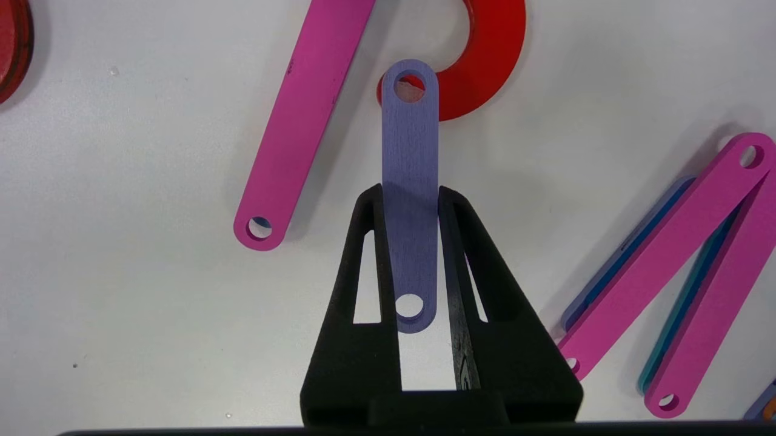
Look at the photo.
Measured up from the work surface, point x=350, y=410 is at 10 centimetres.
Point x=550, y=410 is 11 centimetres above the work surface.
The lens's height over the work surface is 16 centimetres.
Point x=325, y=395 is 10 centimetres above the work surface.
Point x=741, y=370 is 0 centimetres above the work surface.
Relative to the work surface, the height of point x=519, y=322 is 9 centimetres.
